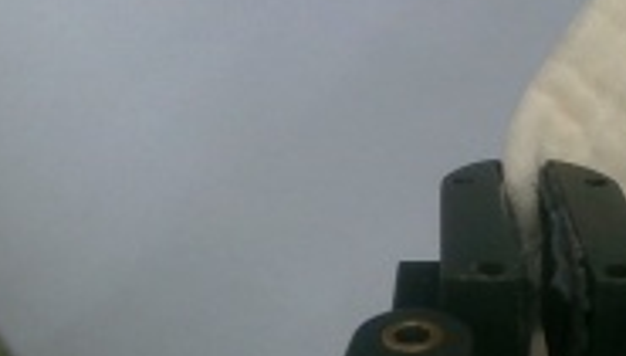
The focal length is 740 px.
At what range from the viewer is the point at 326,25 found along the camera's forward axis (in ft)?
0.933

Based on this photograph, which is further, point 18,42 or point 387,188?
point 18,42

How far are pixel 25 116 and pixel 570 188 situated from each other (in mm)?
231

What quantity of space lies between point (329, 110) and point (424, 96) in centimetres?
3.4

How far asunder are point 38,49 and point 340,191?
0.126m

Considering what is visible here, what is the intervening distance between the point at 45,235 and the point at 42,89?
0.057 m

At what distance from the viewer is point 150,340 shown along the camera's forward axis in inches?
9.62

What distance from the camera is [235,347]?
239 mm

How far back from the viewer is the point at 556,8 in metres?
0.269

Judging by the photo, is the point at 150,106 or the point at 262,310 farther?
the point at 150,106

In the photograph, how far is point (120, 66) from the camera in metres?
0.290

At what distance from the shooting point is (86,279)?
0.256 m

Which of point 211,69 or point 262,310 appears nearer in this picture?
point 262,310

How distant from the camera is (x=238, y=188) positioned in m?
0.262

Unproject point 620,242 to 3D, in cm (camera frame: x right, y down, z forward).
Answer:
(3.7, 0.8, 8.3)

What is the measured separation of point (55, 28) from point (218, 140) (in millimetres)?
79

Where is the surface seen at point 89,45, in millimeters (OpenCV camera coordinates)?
(-79, -47, 296)

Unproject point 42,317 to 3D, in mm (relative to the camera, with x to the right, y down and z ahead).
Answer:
(-84, 45, 253)

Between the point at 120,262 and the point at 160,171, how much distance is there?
34 millimetres

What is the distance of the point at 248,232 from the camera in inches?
10.02

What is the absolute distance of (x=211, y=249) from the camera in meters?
0.254
